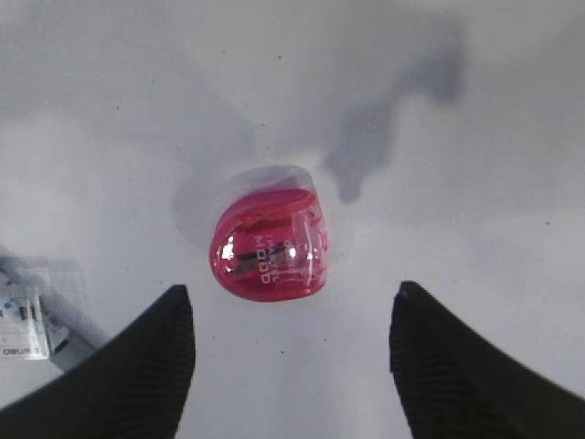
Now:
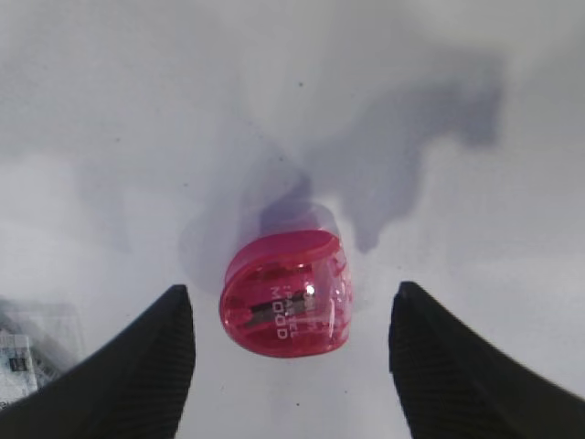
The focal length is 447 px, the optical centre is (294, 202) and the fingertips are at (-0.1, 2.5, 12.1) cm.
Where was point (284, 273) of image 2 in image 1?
[266, 225]
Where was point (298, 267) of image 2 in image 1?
[278, 220]
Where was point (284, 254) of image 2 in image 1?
[265, 208]
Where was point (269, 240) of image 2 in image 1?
[251, 197]
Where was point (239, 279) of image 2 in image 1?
[226, 231]
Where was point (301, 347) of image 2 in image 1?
[282, 292]
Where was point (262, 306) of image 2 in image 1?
[248, 255]
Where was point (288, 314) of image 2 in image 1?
[270, 261]
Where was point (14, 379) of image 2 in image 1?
[23, 326]
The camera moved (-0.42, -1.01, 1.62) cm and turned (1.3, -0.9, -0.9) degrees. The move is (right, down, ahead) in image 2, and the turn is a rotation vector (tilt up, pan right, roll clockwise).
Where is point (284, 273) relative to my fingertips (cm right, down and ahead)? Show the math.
In image 1: (266, 225)
Lens distortion: small
With the camera's turn undone = (266, 225) rotated by (-1.3, 0.9, 0.9) degrees = (273, 235)
Parallax in y = 235 − 273 = -38 px
Pixels from centre = 235 − 202 = 33 px
Depth = (focal length × move down − pixels from centre × move ahead) ÷ parallax = (447 × (-1.01) − 33 × 1.62) ÷ (-38) = (-451.47 − 53.46) ÷ (-38) = -504.93 ÷ (-38) = 13.3 cm
Right of the camera = (x − centre x) × depth ÷ focal length = (284 − 294) × 13.3 ÷ 447 = -0.3 cm
Down from the camera = (y − centre y) × depth ÷ focal length = (273 − 202) × 13.3 ÷ 447 = 2.1 cm
From the fingertips = (right, down, depth) − fingertips = (-0.3, 2.1, 13.3) − (-0.1, 2.5, 12.1) = (-0.2, -0.4, 1.2) cm
Between the fingers? maybe
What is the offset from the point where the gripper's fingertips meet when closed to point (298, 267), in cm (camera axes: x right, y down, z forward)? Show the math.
In image 1: (278, 220)
Lens distortion: small
With the camera's turn undone = (278, 220) rotated by (-1.3, 0.9, 0.9) degrees = (285, 230)
Parallax in y = 230 − 267 = -37 px
Pixels from centre = 230 − 202 = 28 px
Depth = (focal length × move down − pixels from centre × move ahead) ÷ parallax = (447 × (-1.01) − 28 × 1.62) ÷ (-37) = (-451.47 − 45.36) ÷ (-37) = -496.83 ÷ (-37) = 13.4 cm
Right of the camera = (x − centre x) × depth ÷ focal length = (298 − 294) × 13.4 ÷ 447 = 0.1 cm
Down from the camera = (y − centre y) × depth ÷ focal length = (267 − 202) × 13.4 ÷ 447 = 1.9 cm
From the fingertips = (right, down, depth) − fingertips = (0.1, 1.9, 13.4) − (-0.1, 2.5, 12.1) = (0.2, -0.6, 1.3) cm
Between the fingers? maybe
